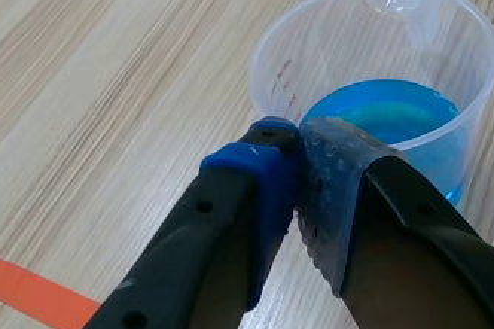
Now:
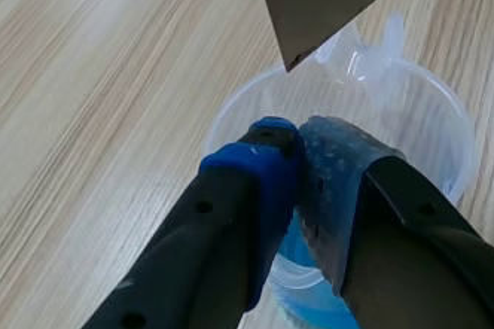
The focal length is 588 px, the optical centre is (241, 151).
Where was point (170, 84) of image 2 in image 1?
[221, 26]
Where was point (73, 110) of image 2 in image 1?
[130, 49]
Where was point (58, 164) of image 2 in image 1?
[115, 96]
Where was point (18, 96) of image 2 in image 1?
[80, 36]
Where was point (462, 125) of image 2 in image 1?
[490, 45]
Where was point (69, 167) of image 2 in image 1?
[125, 99]
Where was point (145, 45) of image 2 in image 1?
out of view
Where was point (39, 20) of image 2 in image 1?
out of view
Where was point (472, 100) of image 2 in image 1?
out of view
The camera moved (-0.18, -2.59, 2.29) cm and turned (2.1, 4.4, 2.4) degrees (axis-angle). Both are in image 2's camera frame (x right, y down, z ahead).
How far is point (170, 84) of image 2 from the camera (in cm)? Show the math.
Match in image 1: (221, 26)
Lens distortion: small
With the camera's turn undone = (221, 26) rotated by (-2.1, -4.4, -2.4) degrees = (171, 50)
Shift in y = 50 - 84 = -34 px
Pixels from centre = 50 - 151 = -101 px
Depth = (focal length * move down - pixels from centre * move ahead) / shift = (588 * (-2.59) - (-101) * 2.29) / (-34) = (-1522.92 - (-231.29)) / (-34) = -1291.63 / (-34) = 38.0 cm
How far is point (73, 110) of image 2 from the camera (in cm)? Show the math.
Match in image 1: (130, 49)
Lens distortion: small
With the camera's turn undone = (130, 49) rotated by (-2.1, -4.4, -2.4) degrees = (79, 75)
Shift in y = 75 - 110 = -35 px
Pixels from centre = 75 - 151 = -76 px
Depth = (focal length * move down - pixels from centre * move ahead) / shift = (588 * (-2.59) - (-76) * 2.29) / (-35) = (-1522.92 - (-174.04)) / (-35) = -1348.88 / (-35) = 38.5 cm
